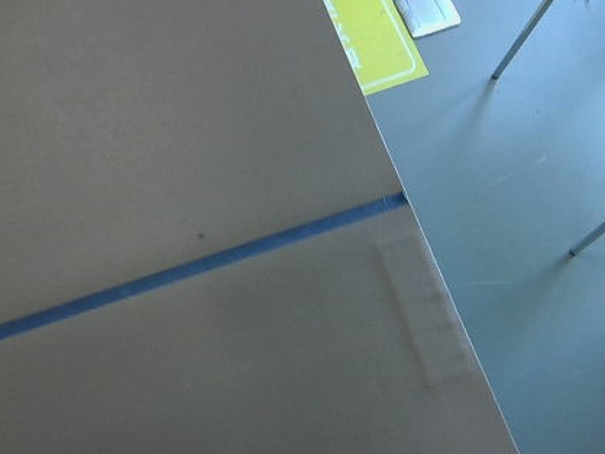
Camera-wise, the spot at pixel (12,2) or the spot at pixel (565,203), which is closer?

Going with the spot at pixel (12,2).

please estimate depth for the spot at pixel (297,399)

0.419 m, roughly.

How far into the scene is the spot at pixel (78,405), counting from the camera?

About 0.417 m.

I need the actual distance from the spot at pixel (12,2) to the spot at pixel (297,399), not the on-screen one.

My estimate is 0.372 m.

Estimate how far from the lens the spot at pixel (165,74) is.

Estimated at 0.496 m.

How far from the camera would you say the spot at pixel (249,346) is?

That's 0.430 m.

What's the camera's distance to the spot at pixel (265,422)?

Close to 0.414 m.

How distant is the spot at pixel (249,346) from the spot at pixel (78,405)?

My estimate is 0.112 m.

